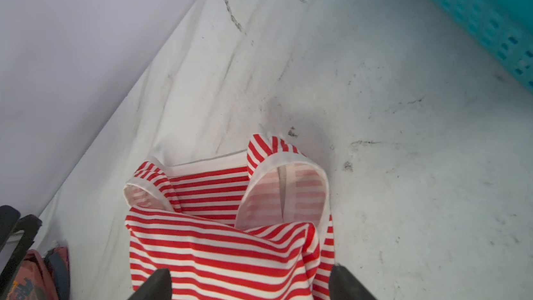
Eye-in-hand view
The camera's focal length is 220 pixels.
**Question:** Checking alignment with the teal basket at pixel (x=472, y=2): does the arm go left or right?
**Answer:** right

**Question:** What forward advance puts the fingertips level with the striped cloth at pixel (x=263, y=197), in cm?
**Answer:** 9.9 cm along the approach axis.

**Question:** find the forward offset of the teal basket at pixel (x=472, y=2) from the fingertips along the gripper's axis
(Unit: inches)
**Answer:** About 2.8 in, forward only.

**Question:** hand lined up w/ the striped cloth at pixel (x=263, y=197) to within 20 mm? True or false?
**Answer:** false

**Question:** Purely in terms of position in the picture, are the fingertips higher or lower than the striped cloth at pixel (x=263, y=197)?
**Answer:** In the picture, the fingertips appear lower than the striped cloth at pixel (x=263, y=197).

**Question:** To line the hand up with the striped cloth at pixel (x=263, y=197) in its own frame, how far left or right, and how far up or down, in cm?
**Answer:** The gripper should go 1.6 cm to the right and 3.4 cm down.

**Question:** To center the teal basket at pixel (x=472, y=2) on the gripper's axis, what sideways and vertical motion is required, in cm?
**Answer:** The in-plane displacement from the gripper axis to the teal basket at pixel (x=472, y=2) amounts to 11.9 cm to the right and 10.3 cm up.

